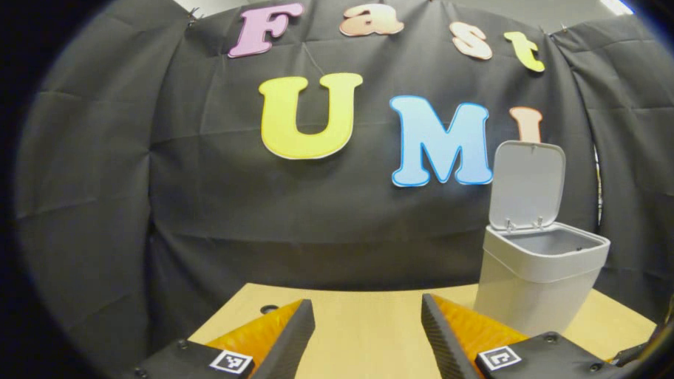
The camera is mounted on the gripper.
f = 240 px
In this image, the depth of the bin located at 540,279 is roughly 24.3 centimetres.
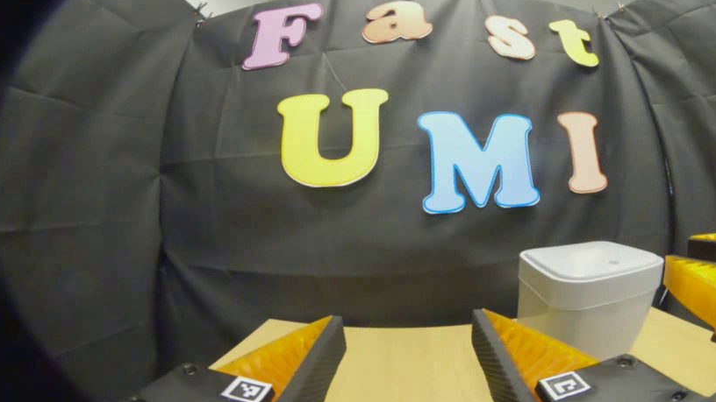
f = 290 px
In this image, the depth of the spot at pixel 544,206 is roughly 75.0 centimetres.
